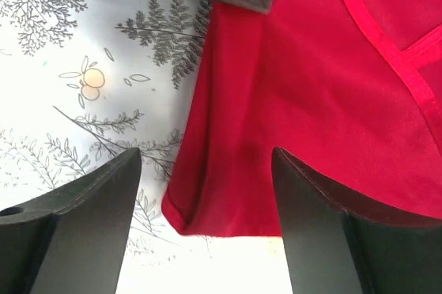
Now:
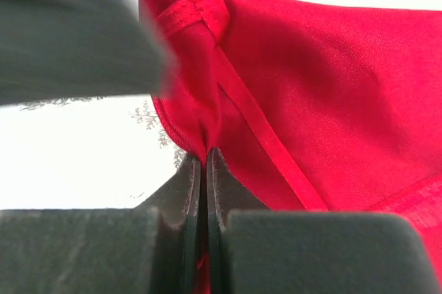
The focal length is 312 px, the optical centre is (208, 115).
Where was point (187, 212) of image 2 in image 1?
on the gripper
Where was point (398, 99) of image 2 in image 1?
[378, 9]
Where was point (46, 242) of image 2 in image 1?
on the gripper
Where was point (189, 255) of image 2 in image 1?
on the gripper
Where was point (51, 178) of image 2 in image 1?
[15, 112]
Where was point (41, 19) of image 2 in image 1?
out of view
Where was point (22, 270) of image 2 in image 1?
on the gripper
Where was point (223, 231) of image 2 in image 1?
on the gripper
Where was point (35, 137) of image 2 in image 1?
out of view
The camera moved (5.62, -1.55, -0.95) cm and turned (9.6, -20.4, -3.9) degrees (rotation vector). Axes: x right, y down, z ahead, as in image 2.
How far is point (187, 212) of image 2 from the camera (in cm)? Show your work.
Match in image 1: it moves with the camera, so can't triangulate
Estimated depth ≈ 7.4 cm
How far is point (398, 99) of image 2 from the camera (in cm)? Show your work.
Match in image 1: (378, 9)
Lens distortion: small
Without the rotation = (378, 9) rotated by (-9.6, 20.4, 3.9) degrees = (560, 60)
Shift in x = 560 - 398 = 162 px
Pixels from centre = 560 - 208 = 352 px
Depth = (focal length × move right - pixels from centre × move ahead) / shift = (312 × 5.62 - 352 × (-0.95)) / 162 = (1753.44 - (-334.4)) / 162 = 2087.84 / 162 = 12.9 cm
